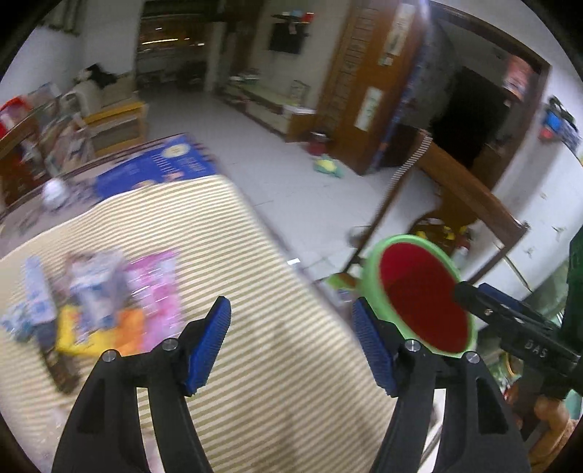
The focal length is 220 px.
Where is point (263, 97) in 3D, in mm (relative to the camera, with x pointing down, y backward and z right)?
(-1886, -2400, -353)

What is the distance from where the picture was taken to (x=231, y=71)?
10.365 ft

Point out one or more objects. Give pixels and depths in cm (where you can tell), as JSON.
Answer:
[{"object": "pink packet", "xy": [157, 291], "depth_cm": 23.1}, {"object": "striped tablecloth", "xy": [255, 291], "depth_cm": 29.3}, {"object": "yellow-orange wrapper", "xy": [91, 334]}, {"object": "blue printed sheet", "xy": [160, 170], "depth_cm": 40.4}]

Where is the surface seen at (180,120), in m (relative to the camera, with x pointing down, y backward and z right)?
(-1.622, -2.326, -1.439)

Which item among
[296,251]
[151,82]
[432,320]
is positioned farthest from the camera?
[151,82]

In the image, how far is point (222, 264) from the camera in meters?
0.308

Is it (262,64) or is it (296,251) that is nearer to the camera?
(296,251)

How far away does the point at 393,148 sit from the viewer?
91.29 inches

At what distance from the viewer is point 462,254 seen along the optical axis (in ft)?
4.255

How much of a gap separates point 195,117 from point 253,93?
2.783 feet

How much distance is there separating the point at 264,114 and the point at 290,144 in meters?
0.644

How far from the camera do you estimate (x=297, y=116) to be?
7.246ft

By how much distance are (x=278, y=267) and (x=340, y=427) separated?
0.237 metres

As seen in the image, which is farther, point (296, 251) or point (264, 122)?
point (264, 122)

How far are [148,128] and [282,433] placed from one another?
304.0 centimetres

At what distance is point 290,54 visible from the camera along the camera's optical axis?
2.170 metres

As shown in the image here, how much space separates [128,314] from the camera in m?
0.190

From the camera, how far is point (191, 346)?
0.246ft
